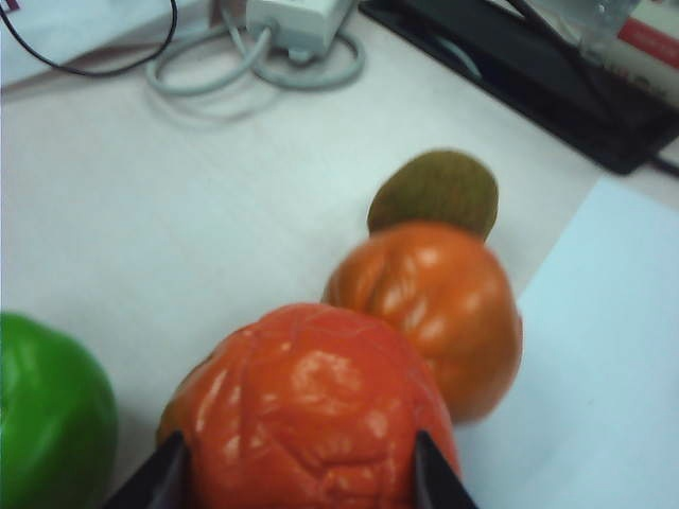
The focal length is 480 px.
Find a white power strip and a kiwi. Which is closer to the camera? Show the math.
White power strip: at (305, 25), depth ~ 33.4 cm
Kiwi: at (444, 186), depth ~ 22.3 cm
Compare the depths: 22.3 < 33.4
Closer: kiwi
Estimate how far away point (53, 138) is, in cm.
29.7
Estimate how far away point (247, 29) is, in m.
0.346
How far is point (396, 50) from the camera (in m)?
0.386
